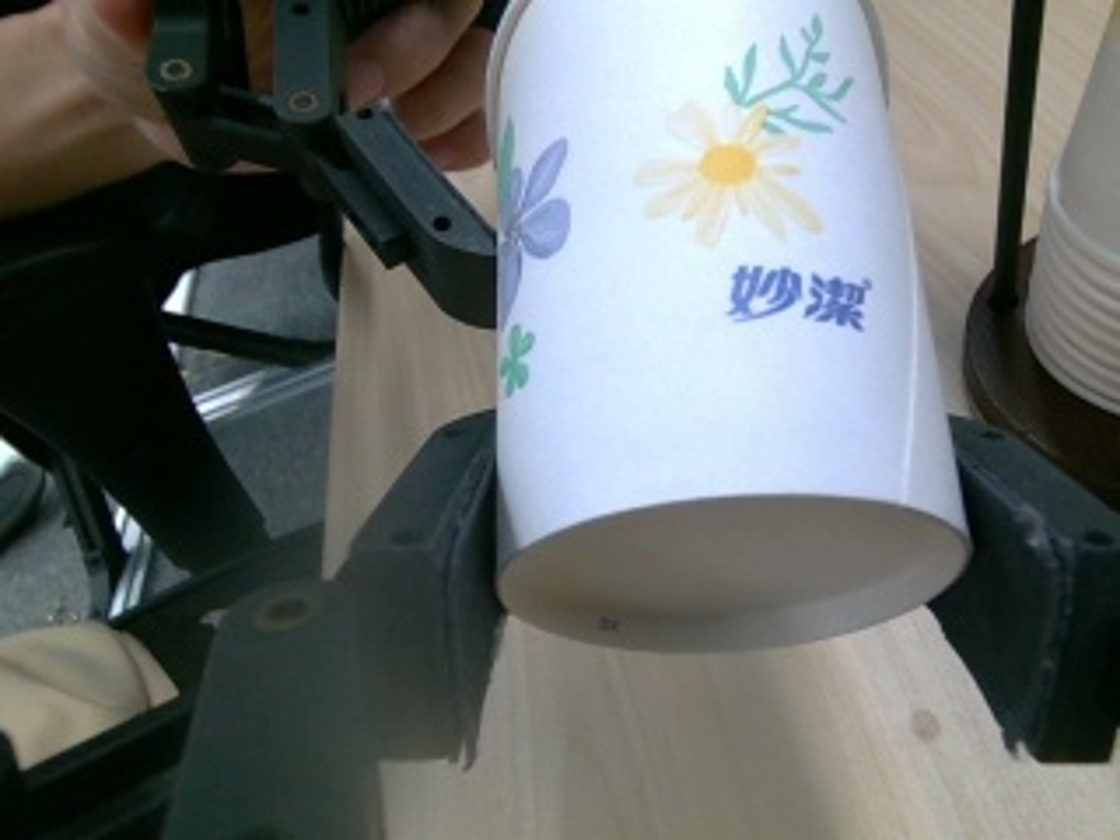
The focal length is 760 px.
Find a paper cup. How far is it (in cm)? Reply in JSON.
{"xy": [733, 516], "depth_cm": 6.8}
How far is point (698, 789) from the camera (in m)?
0.173
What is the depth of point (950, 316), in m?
0.240
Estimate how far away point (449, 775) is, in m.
0.189
